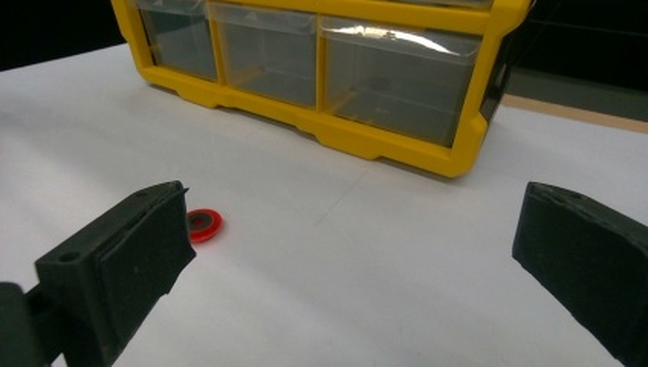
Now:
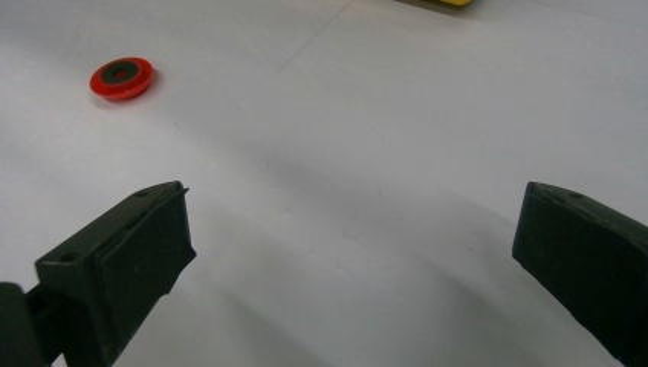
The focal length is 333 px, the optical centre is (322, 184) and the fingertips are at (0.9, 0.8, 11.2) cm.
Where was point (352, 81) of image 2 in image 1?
[372, 233]
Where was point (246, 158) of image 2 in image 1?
[292, 294]
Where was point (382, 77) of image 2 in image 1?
[395, 230]
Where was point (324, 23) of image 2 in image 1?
[349, 186]
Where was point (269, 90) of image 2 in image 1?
[310, 239]
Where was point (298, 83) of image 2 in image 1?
[331, 234]
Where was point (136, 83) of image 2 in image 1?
[209, 231]
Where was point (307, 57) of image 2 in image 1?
[338, 213]
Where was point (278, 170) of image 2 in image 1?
[318, 304]
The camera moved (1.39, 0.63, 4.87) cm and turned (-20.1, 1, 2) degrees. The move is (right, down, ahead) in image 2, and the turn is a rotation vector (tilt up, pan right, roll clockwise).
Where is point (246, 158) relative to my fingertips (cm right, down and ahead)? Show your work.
In image 1: (292, 294)
Lens distortion: small
Corrected for the turn = (292, 294) rotated by (20.1, -1, -2) degrees = (289, 175)
Disparity in x = 289 - 246 = 43 px
Pixels from centre = 289 - 322 = -33 px
Depth = (focal length * move right - pixels from centre * move ahead) / disparity = (333 * 1.39 - (-33) * 4.87) / 43 = (462.87 - (-160.71)) / 43 = 623.58 / 43 = 14.5 cm
Right of the camera = (x - centre x) * depth / focal length = (246 - 322) * 14.5 / 333 = -3.3 cm
Down from the camera = (y - centre y) * depth / focal length = (158 - 184) * 14.5 / 333 = -1.1 cm
Offset = (right, down, depth) - fingertips = (-3.3, -1.1, 14.5) - (0.9, 0.8, 11.2) = (-4.2, -1.9, 3.3) cm
Would the fingertips close on that exact spot? no
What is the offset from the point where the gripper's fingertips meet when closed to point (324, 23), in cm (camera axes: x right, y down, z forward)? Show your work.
In image 1: (349, 186)
Lens distortion: small
Corrected for the turn = (349, 186) rotated by (20.1, -1, -2) degrees = (343, 64)
Disparity in y = 64 - 23 = 41 px
Pixels from centre = 64 - 184 = -120 px
Depth = (focal length * move down - pixels from centre * move ahead) / disparity = (333 * 0.63 - (-120) * 4.87) / 41 = (209.79 - (-584.4)) / 41 = 794.19 / 41 = 19.4 cm
Right of the camera = (x - centre x) * depth / focal length = (324 - 322) * 19.4 / 333 = 0.1 cm
Down from the camera = (y - centre y) * depth / focal length = (23 - 184) * 19.4 / 333 = -9.4 cm
Offset = (right, down, depth) - fingertips = (0.1, -9.4, 19.4) - (0.9, 0.8, 11.2) = (-0.8, -10.2, 8.2) cm
Would the fingertips close on that exact spot? no
